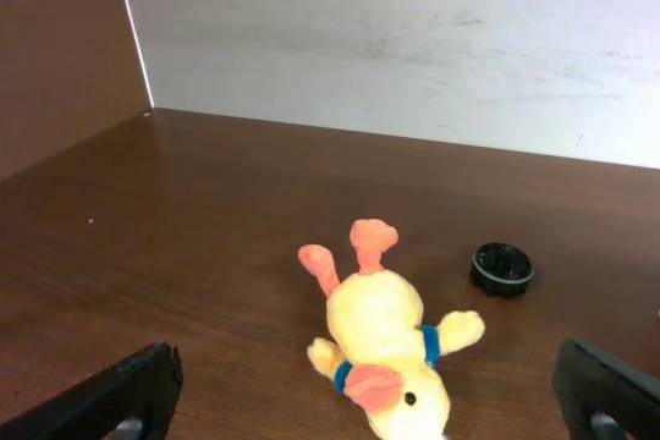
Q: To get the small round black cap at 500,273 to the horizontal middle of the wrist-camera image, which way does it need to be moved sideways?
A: left
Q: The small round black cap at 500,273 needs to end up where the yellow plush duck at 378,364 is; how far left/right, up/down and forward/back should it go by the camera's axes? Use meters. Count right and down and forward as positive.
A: -0.111, 0.036, -0.125
